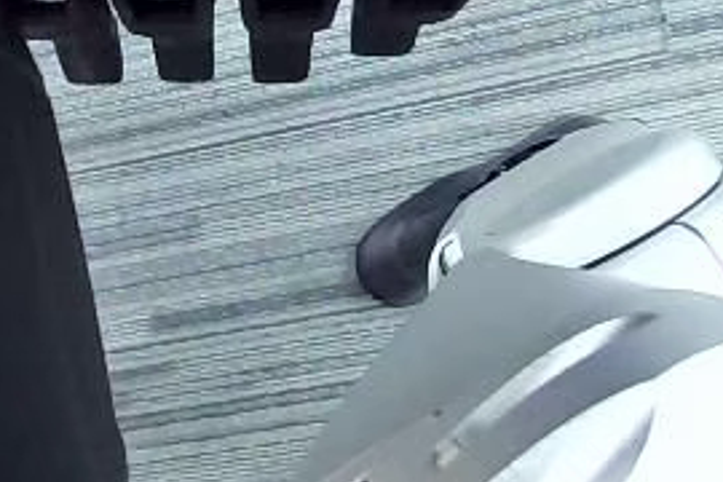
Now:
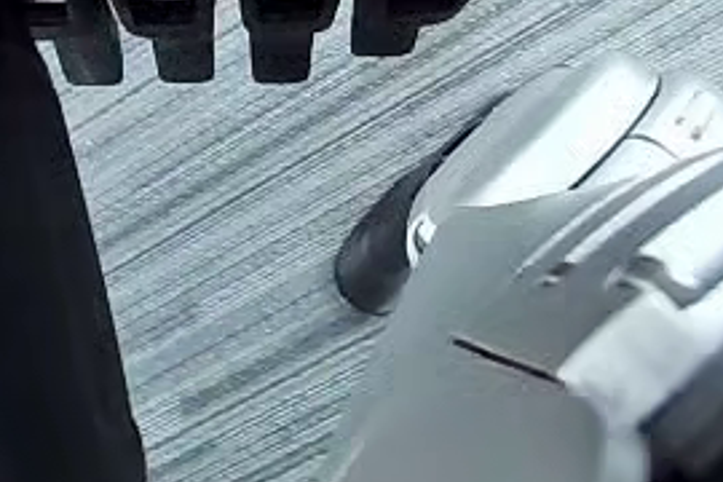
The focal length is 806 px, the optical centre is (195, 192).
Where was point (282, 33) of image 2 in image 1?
on the gripper
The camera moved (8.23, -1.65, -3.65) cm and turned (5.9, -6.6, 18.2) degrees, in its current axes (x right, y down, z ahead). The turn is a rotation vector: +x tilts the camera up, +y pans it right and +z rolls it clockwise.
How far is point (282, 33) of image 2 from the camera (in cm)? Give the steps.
Match in image 1: it moves with the camera, so can't triangulate
Depth ≈ 11.0 cm
